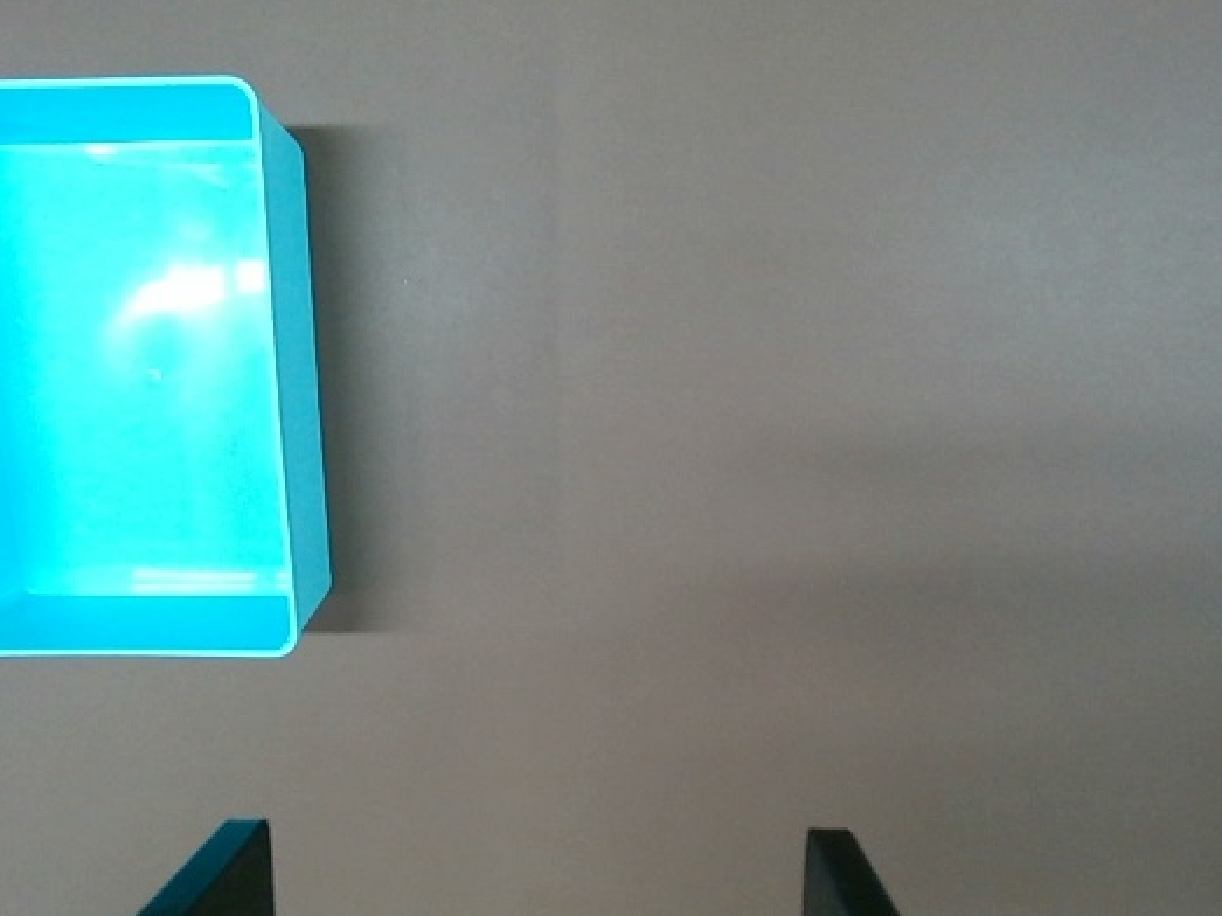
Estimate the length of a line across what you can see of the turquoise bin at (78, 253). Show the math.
True size ≈ 32.7 cm
Opposite edges: (79, 81), (89, 653)
Size in the image = √((89 - 79)² + (653 - 81)²) = 572 px
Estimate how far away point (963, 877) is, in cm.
67.2
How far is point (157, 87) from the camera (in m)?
0.48
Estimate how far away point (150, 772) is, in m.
0.67
